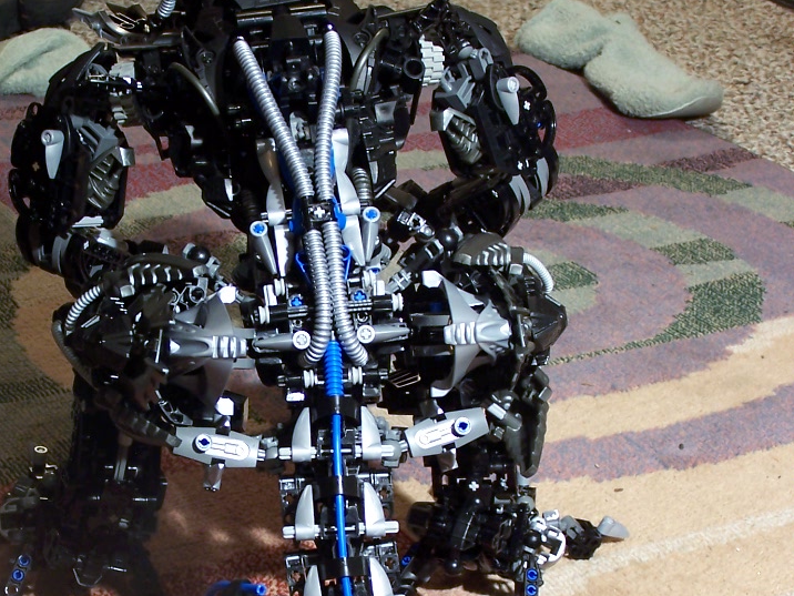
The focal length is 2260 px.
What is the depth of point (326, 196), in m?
0.94
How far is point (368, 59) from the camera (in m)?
1.01
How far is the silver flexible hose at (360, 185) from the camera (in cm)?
105.0
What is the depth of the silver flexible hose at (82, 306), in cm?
98.5
